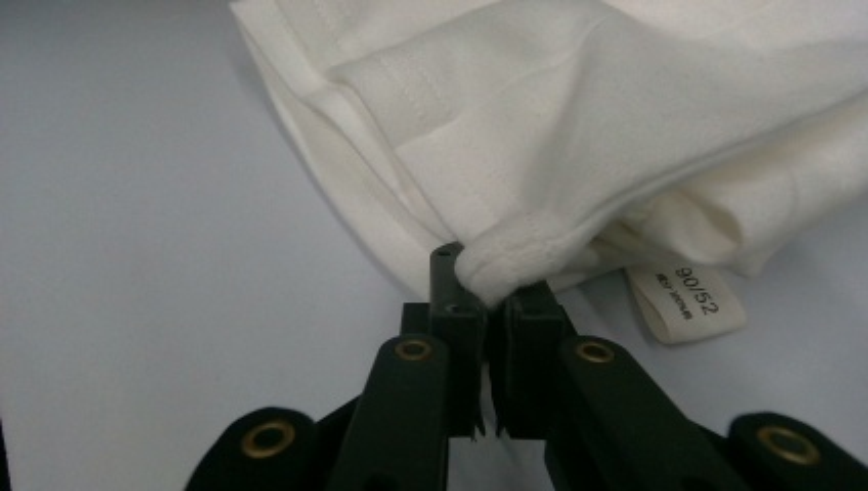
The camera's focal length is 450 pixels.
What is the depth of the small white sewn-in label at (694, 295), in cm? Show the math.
Actual size ≈ 2.1 cm
Opposite edges: (641, 310), (726, 286)
Size in the image = √((726 − 641)² + (310 − 286)²) = 88 px
Distance = focal length × actual size ÷ size in the image = 450 × 2.1 ÷ 88 = 10.7 cm
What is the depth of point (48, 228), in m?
0.136
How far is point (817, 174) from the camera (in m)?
0.069
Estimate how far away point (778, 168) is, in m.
0.070
